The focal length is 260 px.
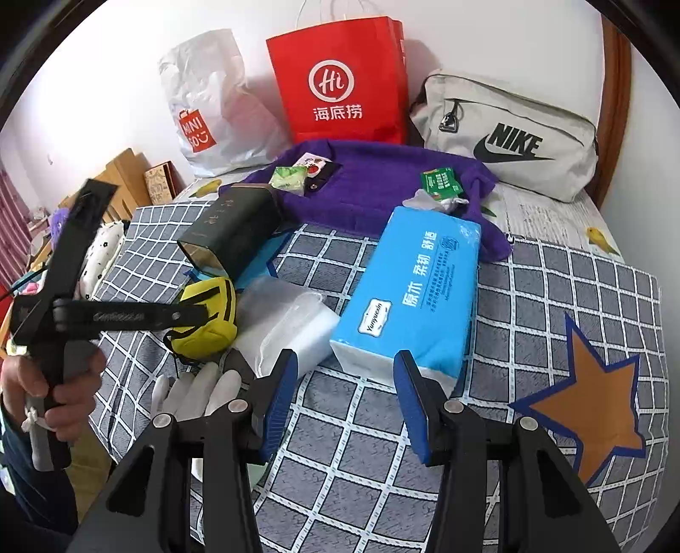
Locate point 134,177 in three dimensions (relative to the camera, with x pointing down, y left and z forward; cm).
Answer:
(-42.6, 80.0, 68.3)

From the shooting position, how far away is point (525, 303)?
218 millimetres

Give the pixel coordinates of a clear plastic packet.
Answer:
(289, 323)

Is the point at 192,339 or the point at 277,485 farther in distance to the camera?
the point at 192,339

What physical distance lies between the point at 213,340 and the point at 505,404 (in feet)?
0.829

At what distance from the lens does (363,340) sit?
0.164 m

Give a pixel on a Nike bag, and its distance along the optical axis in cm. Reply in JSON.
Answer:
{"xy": [510, 136], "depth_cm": 30.0}

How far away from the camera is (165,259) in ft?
1.135

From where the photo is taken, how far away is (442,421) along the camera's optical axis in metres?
0.072

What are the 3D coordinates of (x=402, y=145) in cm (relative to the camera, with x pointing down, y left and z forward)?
(-24.7, -9.8, 39.3)

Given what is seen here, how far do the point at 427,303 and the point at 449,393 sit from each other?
0.216ft

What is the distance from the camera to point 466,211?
28.2 cm

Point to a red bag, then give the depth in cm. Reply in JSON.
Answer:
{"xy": [340, 81], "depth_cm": 34.7}

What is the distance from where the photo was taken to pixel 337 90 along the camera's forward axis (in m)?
0.365

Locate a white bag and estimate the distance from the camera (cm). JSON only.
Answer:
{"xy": [204, 111], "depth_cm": 35.4}

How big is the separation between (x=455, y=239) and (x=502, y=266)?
9.2 centimetres

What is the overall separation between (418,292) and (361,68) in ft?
1.299

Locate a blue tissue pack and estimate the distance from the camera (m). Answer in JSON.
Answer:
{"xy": [407, 293], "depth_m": 0.178}

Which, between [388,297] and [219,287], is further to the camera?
[219,287]

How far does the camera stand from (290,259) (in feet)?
0.971

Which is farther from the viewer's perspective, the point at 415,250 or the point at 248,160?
the point at 248,160

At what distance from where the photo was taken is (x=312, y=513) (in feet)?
0.450

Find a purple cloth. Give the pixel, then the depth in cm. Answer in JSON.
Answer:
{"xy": [374, 187], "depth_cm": 37.3}
